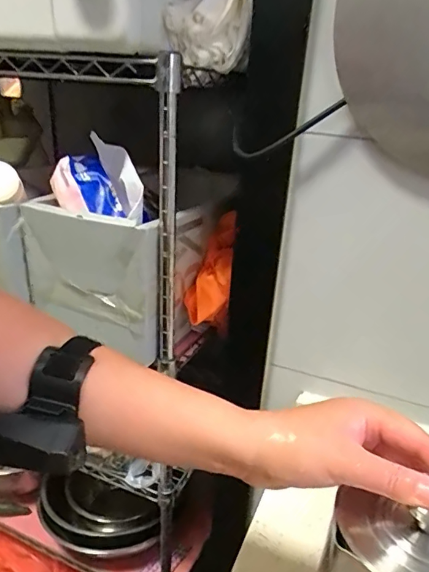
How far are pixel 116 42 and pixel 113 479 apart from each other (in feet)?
1.926

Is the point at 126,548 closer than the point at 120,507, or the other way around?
the point at 126,548

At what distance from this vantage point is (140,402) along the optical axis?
1.062 ft

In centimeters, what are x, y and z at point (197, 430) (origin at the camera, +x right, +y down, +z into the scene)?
(-1.1, 9.8, 30.9)

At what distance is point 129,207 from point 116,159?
5.7 cm

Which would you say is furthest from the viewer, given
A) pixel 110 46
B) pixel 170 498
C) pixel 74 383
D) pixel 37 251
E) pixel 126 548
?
pixel 126 548

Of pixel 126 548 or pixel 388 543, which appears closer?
pixel 388 543

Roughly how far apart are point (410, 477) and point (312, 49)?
41.0cm

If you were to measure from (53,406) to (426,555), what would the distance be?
25.8 cm

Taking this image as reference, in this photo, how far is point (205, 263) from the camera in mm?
656

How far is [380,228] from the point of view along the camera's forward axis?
1.687 feet

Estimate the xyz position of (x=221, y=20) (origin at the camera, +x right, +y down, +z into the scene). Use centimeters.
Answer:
(0.8, -27.1, 51.5)

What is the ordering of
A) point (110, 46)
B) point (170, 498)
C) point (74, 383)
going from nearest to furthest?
point (74, 383)
point (110, 46)
point (170, 498)

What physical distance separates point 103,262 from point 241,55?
0.271m

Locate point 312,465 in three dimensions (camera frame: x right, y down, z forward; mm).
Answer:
(63, 114, 287)

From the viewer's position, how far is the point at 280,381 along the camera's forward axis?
65.0 centimetres

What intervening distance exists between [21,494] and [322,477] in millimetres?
860

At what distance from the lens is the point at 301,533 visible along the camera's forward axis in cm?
49.8

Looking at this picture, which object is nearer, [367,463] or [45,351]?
[367,463]

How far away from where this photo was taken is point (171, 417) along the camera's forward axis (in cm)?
31.6

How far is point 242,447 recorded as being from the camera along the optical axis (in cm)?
30.2

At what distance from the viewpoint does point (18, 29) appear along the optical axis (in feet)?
1.679

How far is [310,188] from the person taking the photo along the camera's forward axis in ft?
1.706
